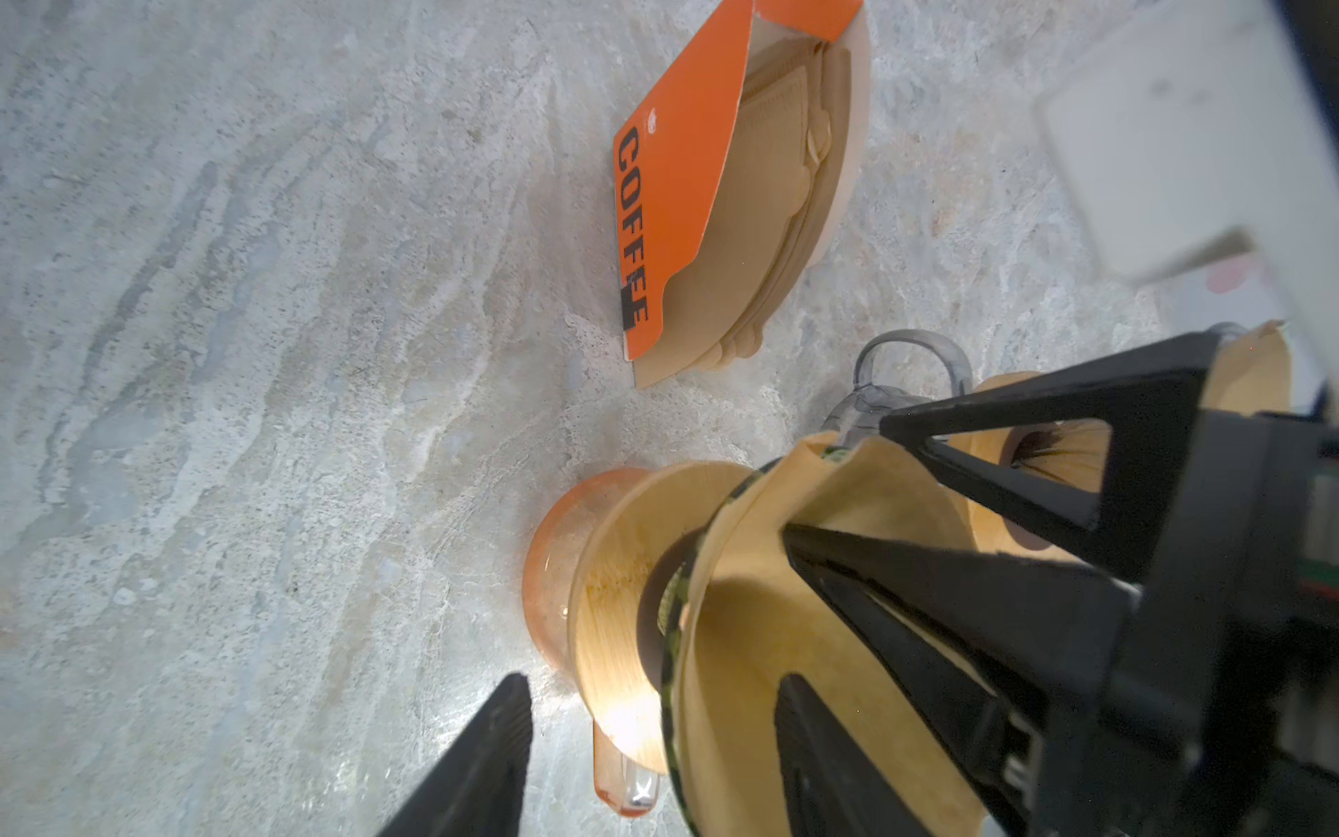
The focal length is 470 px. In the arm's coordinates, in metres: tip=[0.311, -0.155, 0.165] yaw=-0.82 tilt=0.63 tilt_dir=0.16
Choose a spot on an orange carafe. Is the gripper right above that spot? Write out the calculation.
Orange carafe: pixel (546, 572)
Spot straight below the gripper: (587, 614)
Gap right in the picture ≈ 0.004 m
Gap up in the picture ≈ -0.009 m (measured in the arm's xy plane; from this camera angle, the point appears above the landing spot)
Picture right, in the arm's axes = (cos(yaw), sin(yaw)) = (cos(-0.82), sin(-0.82)) = (0.682, -0.731)
Picture up, in the arm's axes = (-sin(yaw), cos(yaw)) = (0.731, 0.682)
Move = gap right * picture right + gap up * picture up = 0.004 * (0.682, -0.731) + (-0.009) * (0.731, 0.682) = (-0.004, -0.009) m
Target = tip + move = (0.311, -0.155) + (-0.004, -0.009) = (0.307, -0.164) m
Length of the move = sqrt((-0.004)^2 + (-0.009)^2) = 0.010 m
Lined up (within 0.02 m)? 0.010 < 0.02, so yes
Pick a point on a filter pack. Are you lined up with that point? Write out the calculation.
Filter pack: pixel (681, 182)
Spot straight below the gripper: (587, 614)
Gap right in the picture ≈ 0.046 m
Gap up in the picture ≈ 0.151 m
Picture right, in the arm's axes = (cos(yaw), sin(yaw)) = (cos(-0.82), sin(-0.82)) = (0.682, -0.731)
Picture up, in the arm's axes = (-sin(yaw), cos(yaw)) = (0.731, 0.682)
Move = gap right * picture right + gap up * picture up = 0.046 * (0.682, -0.731) + 0.151 * (0.731, 0.682) = (0.142, 0.069) m
Target = tip + move = (0.311, -0.155) + (0.142, 0.069) = (0.453, -0.086) m
Length of the move = sqrt(0.142^2 + 0.069^2) = 0.158 m
Lined up (within 0.02 m)? 0.158 >= 0.02, so no
